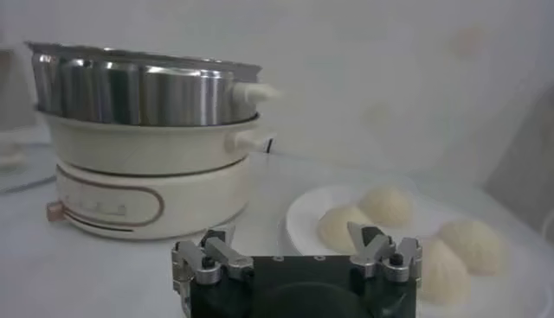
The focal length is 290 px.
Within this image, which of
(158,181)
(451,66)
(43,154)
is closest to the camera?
(158,181)

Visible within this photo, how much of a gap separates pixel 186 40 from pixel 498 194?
2.872 feet

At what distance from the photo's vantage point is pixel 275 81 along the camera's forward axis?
0.73 metres

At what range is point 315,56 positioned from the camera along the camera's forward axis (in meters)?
0.70

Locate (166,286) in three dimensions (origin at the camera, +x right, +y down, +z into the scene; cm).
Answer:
(-11.4, 12.4, 28.8)

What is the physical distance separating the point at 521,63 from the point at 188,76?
684 mm

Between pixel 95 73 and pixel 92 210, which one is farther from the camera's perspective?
pixel 92 210

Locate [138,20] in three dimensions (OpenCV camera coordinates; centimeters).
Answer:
(-38.6, -39.4, 77.3)

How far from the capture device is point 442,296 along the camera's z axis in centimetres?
27.2

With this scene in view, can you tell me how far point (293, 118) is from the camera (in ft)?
2.42

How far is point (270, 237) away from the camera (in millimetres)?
407

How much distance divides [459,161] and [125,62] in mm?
694

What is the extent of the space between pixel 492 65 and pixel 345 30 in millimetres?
325

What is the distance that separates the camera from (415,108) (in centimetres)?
66.1

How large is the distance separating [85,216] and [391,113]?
0.63m

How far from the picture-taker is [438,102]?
646mm

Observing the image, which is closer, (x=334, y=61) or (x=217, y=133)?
(x=217, y=133)

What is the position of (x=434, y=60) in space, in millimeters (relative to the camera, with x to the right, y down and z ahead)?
(348, -231, 632)

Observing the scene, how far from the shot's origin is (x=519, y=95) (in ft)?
1.98

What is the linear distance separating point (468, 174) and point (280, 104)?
0.48 meters

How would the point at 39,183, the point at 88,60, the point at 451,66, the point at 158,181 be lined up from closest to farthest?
the point at 88,60, the point at 158,181, the point at 39,183, the point at 451,66

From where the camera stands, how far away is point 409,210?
1.349ft

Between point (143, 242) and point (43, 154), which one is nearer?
point (143, 242)
